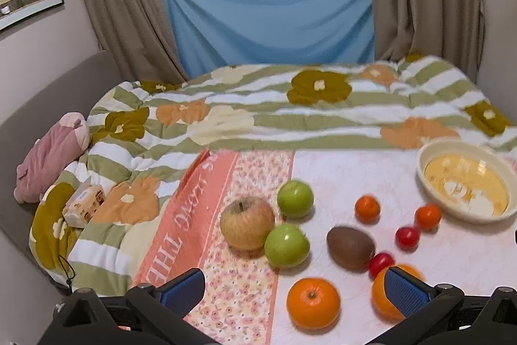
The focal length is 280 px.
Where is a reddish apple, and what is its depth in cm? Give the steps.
Location: (247, 223)
Opposite edges: (219, 226), (274, 226)
Size in pixels = 274 - 219 = 55 px
Physical size ≈ 7.1 cm
Distance from the camera = focal length × physical size / size in pixels = 280 × 7.1 / 55 = 36.1 cm
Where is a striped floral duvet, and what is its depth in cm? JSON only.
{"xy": [299, 111], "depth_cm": 96.2}
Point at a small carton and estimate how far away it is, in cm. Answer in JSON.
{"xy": [83, 201], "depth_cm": 66.3}
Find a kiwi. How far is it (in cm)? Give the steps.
Location: (350, 248)
Opposite edges: (326, 237), (371, 258)
Size in pixels = √((371 - 326)² + (258 - 237)²) = 50 px
Physical size ≈ 6.3 cm
Distance from the camera = focal length × physical size / size in pixels = 280 × 6.3 / 50 = 35.3 cm
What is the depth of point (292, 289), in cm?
29.4
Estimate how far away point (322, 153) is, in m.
0.52
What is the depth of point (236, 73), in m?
1.24
